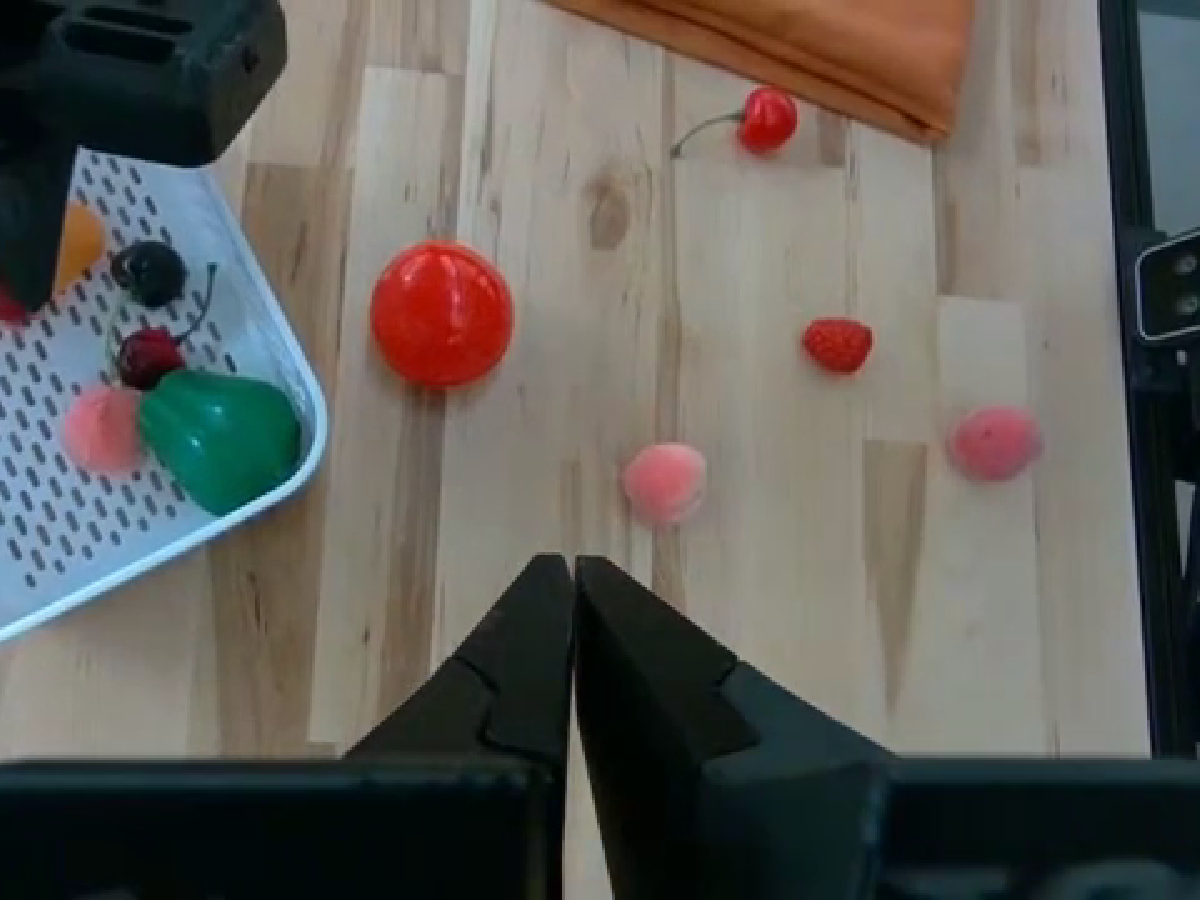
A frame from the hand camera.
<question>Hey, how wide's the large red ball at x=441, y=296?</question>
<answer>Probably around 52 millimeters.</answer>
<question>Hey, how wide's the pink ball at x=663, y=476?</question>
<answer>Approximately 32 millimeters.</answer>
